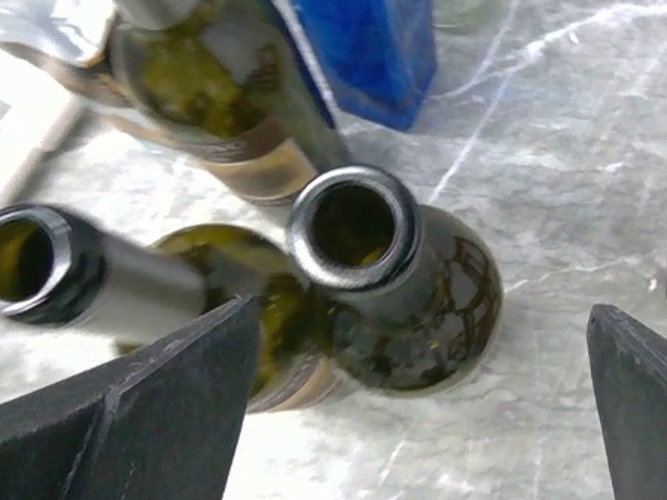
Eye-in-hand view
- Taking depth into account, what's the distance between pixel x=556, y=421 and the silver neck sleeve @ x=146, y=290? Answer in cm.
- about 30.0 cm
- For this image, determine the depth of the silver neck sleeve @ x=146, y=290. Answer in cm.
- about 17.8 cm
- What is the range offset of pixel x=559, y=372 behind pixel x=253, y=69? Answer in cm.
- about 12.6 cm
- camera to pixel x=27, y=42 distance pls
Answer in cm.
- about 32.0 cm
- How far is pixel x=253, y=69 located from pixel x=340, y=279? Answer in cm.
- about 15.8 cm
